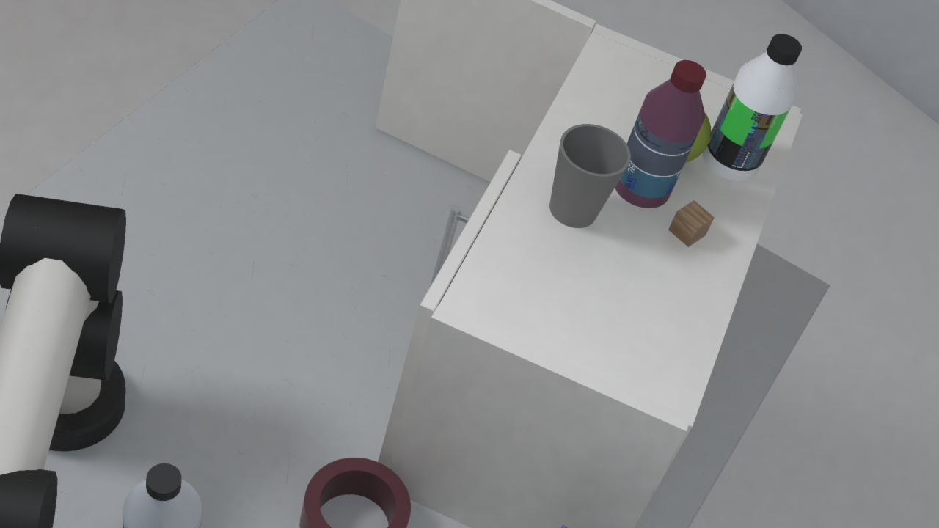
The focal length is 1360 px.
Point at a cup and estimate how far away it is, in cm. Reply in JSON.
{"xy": [582, 186], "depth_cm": 124.4}
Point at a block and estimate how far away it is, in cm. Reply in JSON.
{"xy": [691, 223], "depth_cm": 129.3}
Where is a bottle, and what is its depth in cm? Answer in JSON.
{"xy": [754, 111], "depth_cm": 131.2}
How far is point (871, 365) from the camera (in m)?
2.69
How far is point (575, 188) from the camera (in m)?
1.25
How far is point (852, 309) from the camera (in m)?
2.77
